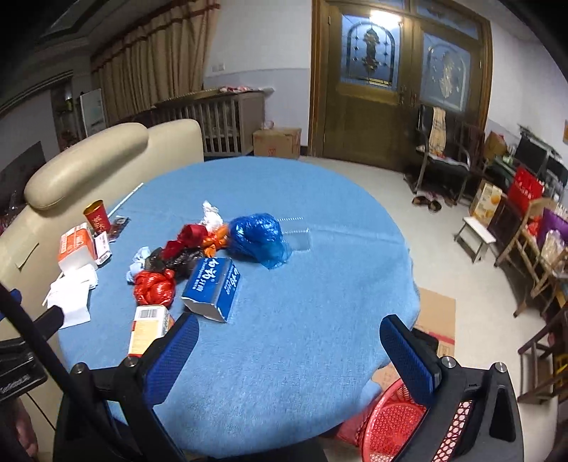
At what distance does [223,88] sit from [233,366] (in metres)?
2.39

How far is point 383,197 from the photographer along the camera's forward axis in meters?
1.82

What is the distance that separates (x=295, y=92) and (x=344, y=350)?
102.94 inches

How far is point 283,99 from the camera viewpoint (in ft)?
6.92

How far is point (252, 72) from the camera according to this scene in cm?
191.7

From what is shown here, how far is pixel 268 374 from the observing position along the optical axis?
0.775 feet

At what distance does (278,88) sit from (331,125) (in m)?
0.76

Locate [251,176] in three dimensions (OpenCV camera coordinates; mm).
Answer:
(-110, -229, 645)

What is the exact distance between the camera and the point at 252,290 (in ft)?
1.09

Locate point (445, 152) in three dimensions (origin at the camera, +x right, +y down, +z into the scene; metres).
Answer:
(1.805, -1.108, 1.819)

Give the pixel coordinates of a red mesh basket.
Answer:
(391,423)

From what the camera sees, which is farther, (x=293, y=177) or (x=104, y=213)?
(x=293, y=177)

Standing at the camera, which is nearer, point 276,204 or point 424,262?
point 276,204

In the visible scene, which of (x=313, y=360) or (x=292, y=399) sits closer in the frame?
(x=292, y=399)

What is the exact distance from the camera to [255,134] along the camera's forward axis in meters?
2.06

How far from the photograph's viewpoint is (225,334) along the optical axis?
0.28 metres

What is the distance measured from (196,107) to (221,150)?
0.57 metres

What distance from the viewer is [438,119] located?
63.79 inches
